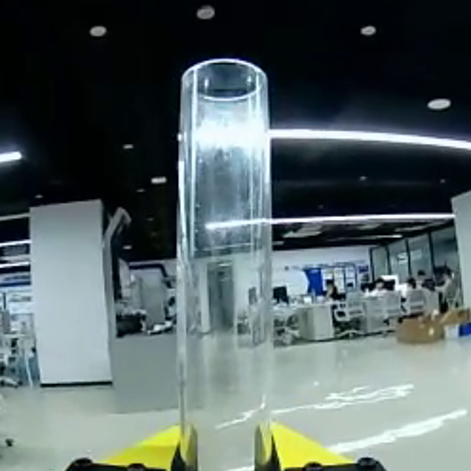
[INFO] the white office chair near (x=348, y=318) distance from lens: 571.2 centimetres
